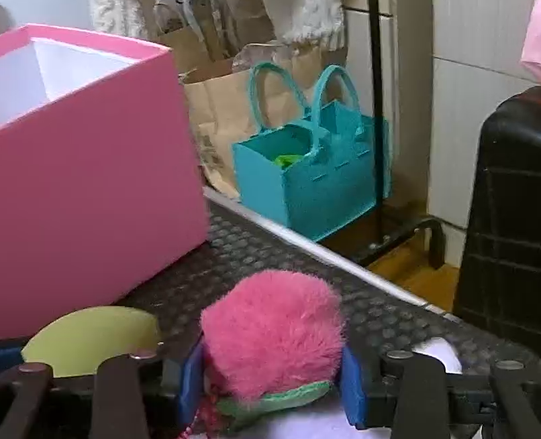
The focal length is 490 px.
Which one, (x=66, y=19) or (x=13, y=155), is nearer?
(x=13, y=155)

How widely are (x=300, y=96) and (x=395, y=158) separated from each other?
263 mm

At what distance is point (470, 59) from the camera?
2.785 feet

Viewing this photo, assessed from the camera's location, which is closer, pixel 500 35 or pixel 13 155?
pixel 13 155

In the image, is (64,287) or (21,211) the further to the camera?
(64,287)

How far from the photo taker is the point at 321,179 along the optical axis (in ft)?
3.135

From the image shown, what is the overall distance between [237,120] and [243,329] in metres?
0.998

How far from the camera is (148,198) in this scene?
0.238 meters

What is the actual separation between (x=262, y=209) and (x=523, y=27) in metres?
0.612

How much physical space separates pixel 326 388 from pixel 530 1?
82.1 centimetres

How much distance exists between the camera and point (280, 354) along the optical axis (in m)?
0.120

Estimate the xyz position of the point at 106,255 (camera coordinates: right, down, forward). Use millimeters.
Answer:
(-79, 17, 232)

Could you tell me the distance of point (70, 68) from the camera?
30.7 cm

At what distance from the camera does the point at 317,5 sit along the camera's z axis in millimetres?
1108

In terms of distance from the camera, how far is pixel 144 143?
22.4cm

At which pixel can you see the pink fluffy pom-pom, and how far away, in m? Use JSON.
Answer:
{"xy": [272, 338], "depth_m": 0.122}

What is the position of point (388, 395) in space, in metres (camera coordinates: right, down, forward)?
(0.024, 0.036, 0.095)

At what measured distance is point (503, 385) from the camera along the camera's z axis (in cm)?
8.4
